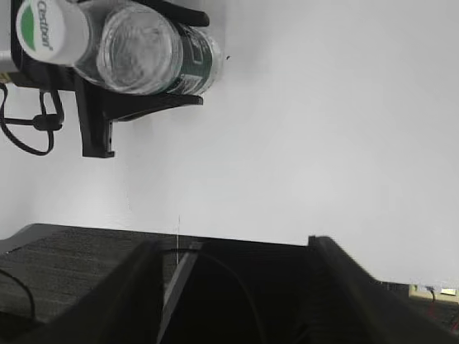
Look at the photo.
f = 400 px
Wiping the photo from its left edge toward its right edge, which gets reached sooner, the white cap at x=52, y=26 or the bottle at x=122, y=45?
the white cap
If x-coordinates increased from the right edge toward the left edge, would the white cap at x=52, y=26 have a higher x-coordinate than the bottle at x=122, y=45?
yes
